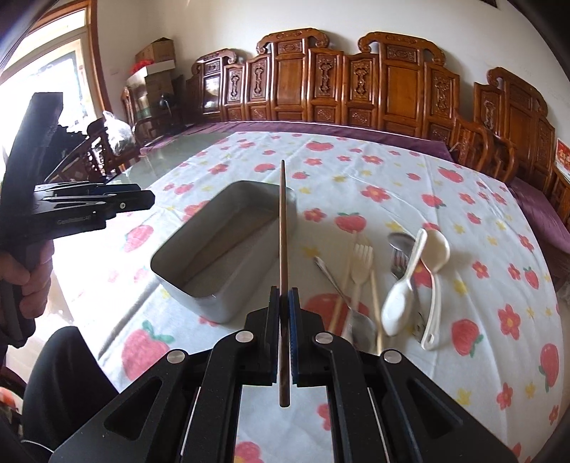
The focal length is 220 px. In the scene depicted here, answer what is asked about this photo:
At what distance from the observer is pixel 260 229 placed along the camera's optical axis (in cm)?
34.2

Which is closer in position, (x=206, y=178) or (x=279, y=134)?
(x=206, y=178)

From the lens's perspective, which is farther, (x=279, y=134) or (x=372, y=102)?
(x=372, y=102)

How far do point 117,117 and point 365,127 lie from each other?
6.957ft

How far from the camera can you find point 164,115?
4.785ft

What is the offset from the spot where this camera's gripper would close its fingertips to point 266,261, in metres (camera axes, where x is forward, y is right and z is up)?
(0.141, -0.023, 0.010)

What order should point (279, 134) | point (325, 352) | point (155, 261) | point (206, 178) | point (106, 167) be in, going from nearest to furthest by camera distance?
point (325, 352), point (155, 261), point (206, 178), point (279, 134), point (106, 167)

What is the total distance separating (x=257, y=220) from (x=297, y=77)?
1281 millimetres

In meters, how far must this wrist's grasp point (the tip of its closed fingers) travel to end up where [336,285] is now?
0.139

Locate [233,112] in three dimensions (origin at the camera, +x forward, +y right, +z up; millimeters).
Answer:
(1453, -390, 986)

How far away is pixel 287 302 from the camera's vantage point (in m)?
0.115

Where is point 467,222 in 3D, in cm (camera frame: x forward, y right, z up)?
(31.0, 35.2, 3.5)

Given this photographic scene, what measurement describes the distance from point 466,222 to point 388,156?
29.1cm

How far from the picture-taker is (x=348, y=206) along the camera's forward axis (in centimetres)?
36.6

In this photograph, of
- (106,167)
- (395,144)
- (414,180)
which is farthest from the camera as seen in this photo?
(106,167)

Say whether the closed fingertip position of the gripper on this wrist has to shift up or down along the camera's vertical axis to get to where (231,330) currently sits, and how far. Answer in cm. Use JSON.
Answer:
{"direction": "down", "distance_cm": 6.3}

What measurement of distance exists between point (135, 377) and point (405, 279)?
1.105 ft

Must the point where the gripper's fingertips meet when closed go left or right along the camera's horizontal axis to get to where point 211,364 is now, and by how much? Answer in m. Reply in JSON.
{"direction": "left", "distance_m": 0.026}

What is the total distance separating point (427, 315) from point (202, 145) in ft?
2.769

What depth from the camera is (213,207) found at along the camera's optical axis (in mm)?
328

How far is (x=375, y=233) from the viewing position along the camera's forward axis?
1.025 ft

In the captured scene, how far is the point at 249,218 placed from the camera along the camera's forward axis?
0.363 meters

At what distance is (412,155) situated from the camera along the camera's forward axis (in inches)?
20.90

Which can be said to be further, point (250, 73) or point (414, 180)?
point (250, 73)

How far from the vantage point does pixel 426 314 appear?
0.208 meters

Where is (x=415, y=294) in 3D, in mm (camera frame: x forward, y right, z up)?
(227, 160, -65)

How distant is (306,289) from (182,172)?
1.657 feet
